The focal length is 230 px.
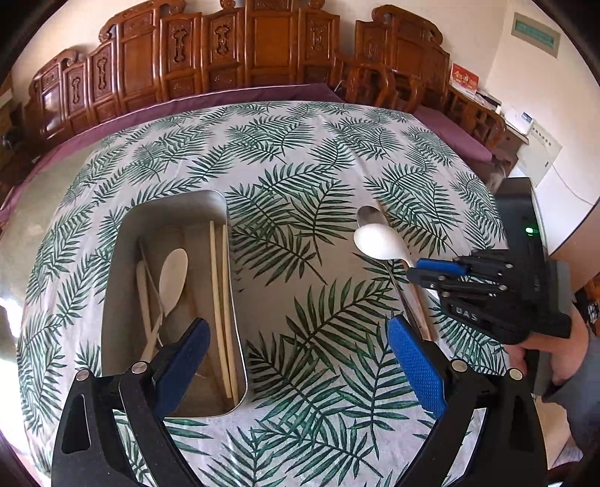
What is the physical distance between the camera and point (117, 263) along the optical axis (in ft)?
0.565

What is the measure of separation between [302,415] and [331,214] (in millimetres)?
232

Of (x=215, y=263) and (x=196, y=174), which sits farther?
(x=196, y=174)

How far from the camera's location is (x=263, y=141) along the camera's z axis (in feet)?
1.257

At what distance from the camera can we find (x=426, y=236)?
288mm

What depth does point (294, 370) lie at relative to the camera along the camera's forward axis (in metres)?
0.184

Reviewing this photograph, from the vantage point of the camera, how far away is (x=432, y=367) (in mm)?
71

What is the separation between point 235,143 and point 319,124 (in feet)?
0.622

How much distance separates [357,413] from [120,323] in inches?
9.00

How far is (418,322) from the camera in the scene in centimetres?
21.7

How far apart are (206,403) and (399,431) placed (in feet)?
0.580

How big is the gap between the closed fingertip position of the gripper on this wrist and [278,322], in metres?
0.085

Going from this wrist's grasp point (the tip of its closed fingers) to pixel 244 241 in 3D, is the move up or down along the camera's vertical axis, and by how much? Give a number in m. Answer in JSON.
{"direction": "up", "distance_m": 0.050}

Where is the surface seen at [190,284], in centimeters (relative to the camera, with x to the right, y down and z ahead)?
(-11.2, 3.0, 21.7)

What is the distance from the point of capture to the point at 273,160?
1.141ft

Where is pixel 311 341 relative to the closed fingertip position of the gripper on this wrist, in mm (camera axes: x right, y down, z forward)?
(11, 44, 71)

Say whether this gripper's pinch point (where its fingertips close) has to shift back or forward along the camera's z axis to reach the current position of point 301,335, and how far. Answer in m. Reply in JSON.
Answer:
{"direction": "forward", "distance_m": 0.073}

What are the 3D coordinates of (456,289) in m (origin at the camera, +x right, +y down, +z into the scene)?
(0.137, 0.030, 0.166)

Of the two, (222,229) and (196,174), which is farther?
(196,174)

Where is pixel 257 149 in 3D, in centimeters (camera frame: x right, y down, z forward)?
(-7.4, -18.3, 36.5)

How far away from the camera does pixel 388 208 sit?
1.014 feet

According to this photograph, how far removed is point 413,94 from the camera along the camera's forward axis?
606mm

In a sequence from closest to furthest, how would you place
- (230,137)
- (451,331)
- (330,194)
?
(451,331) → (330,194) → (230,137)

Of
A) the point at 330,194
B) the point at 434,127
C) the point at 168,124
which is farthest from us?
the point at 434,127

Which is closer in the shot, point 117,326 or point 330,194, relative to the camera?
point 117,326

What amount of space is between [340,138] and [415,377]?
17.24 inches

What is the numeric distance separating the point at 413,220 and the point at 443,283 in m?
0.146
